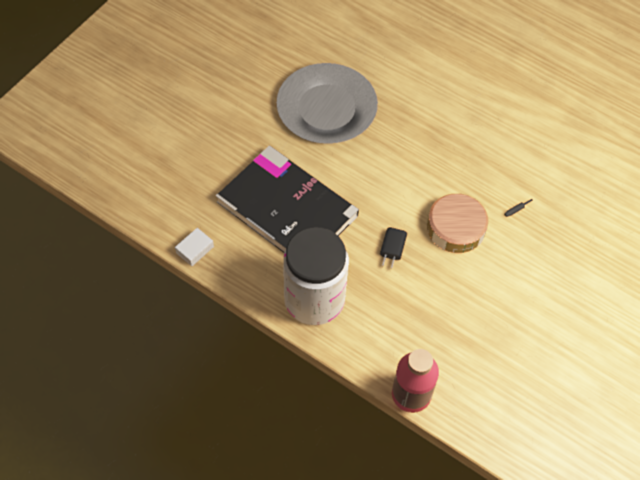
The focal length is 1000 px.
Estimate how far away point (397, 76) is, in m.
1.591
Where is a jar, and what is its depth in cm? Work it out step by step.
Location: (315, 275)
Endpoints: (284, 276), (346, 276)
Apparent size = 346 − 284 = 62 px
Real size ≈ 8.0 cm
Distance from the camera = focal length × real size / apparent size = 1000 × 8.0 / 62 = 129.0 cm
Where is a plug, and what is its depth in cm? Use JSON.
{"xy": [393, 244], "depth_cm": 141.6}
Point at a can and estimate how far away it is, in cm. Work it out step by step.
Location: (457, 223)
Endpoints: (427, 223), (487, 223)
Apparent size = 487 − 427 = 60 px
Real size ≈ 8.5 cm
Distance from the camera = focal length × real size / apparent size = 1000 × 8.5 / 60 = 141.7 cm
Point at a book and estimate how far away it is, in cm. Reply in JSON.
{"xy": [284, 200], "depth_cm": 144.7}
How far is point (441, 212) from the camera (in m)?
1.423
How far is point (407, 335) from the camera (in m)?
1.364
